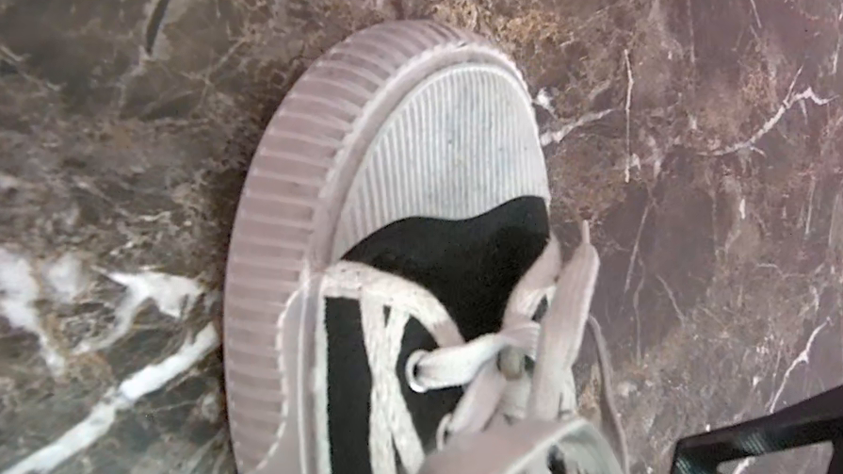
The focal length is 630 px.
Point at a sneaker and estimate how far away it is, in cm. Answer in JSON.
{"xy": [408, 320], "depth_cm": 14.8}
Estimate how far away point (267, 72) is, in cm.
16.6
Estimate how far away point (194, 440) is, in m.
0.15
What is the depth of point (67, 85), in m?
0.14
